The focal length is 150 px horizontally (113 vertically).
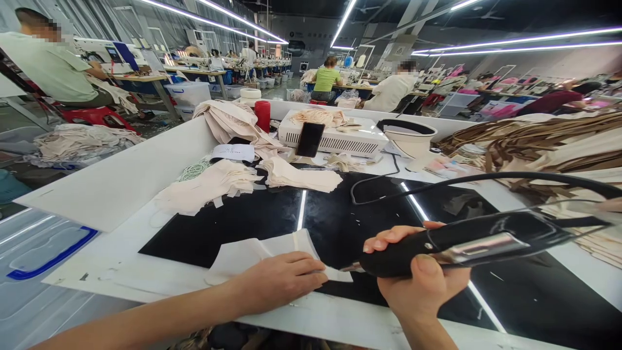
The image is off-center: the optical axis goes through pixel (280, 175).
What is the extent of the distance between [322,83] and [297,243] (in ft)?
9.651

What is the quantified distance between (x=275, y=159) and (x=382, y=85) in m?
2.706

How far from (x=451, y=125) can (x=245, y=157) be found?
3.134 feet

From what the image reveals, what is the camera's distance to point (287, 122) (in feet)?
1.898

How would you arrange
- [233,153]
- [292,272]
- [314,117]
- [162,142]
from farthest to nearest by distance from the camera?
[314,117]
[233,153]
[162,142]
[292,272]

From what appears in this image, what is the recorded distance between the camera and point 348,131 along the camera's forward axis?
21.13 inches

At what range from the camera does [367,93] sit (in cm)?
271.2

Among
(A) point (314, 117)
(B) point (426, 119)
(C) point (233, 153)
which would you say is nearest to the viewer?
(C) point (233, 153)

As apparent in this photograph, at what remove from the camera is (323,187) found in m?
0.421

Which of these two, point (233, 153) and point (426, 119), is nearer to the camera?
point (233, 153)

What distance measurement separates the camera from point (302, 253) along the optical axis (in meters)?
0.246

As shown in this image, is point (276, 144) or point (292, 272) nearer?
point (292, 272)

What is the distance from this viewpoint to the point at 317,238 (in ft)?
1.032

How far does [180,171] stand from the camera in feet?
1.421

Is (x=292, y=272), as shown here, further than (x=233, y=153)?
No

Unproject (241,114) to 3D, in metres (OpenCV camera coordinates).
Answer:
(-0.140, -0.287, 0.535)

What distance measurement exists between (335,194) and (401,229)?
0.825ft

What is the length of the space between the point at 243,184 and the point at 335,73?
115.51 inches

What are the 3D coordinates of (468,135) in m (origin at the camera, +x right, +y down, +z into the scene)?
(0.796, -0.222, 0.636)

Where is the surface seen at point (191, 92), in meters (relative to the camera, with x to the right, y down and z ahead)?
(-1.142, -1.405, 1.922)

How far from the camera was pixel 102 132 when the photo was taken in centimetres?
113.1

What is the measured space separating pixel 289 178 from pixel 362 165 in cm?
29.2

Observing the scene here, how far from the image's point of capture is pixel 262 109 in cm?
58.6
